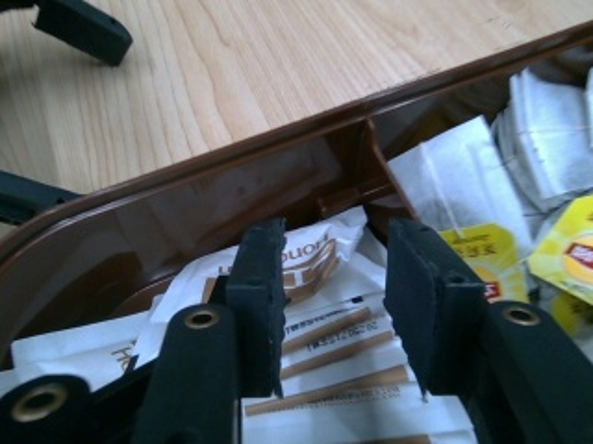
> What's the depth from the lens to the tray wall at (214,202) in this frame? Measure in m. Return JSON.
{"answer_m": 0.123}
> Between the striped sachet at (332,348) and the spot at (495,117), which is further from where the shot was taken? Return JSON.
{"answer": "spot at (495,117)"}
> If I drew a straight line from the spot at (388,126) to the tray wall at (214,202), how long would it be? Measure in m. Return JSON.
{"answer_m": 0.058}
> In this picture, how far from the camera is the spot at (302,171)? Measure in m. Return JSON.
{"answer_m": 0.128}
